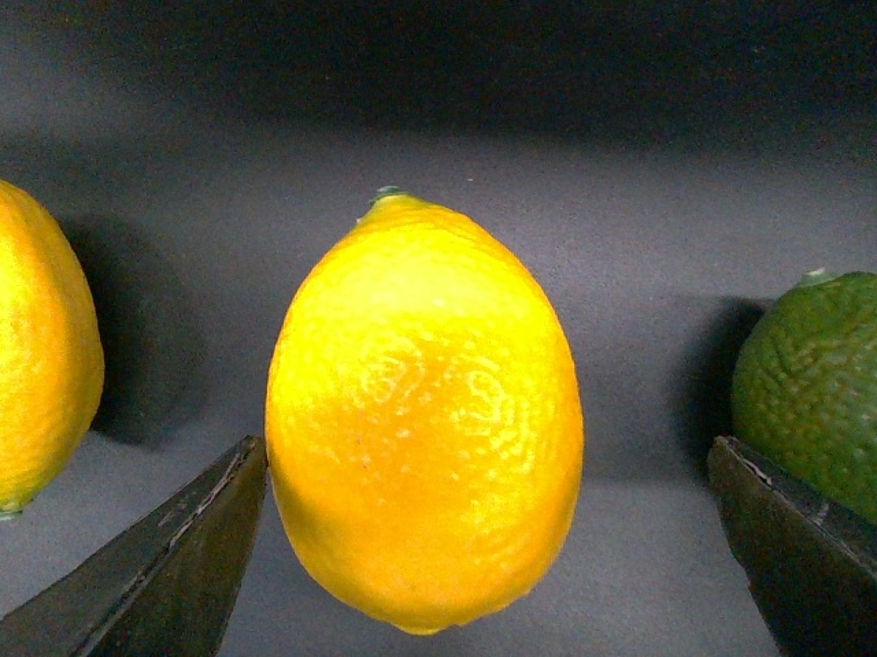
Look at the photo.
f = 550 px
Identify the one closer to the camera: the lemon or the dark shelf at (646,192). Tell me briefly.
The lemon, I think.
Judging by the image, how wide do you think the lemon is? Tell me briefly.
I'd say 60 millimeters.
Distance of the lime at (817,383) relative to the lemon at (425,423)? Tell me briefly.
That's roughly 82 millimeters.
